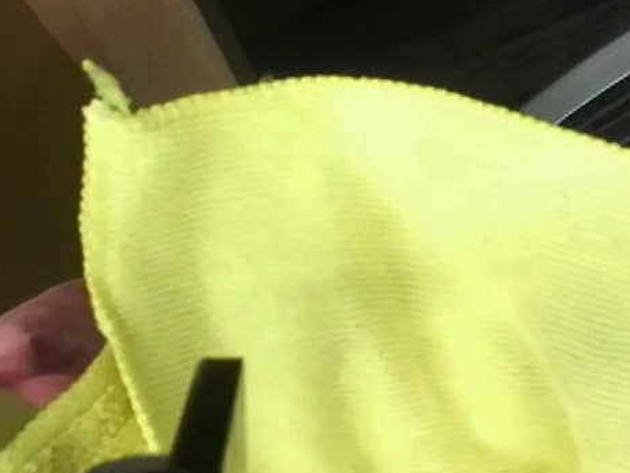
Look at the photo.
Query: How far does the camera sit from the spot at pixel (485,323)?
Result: 22.3 cm
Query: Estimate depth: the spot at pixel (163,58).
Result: 62.1 cm
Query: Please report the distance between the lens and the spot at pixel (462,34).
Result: 127.2 cm
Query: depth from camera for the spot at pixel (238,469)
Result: 13.7 cm
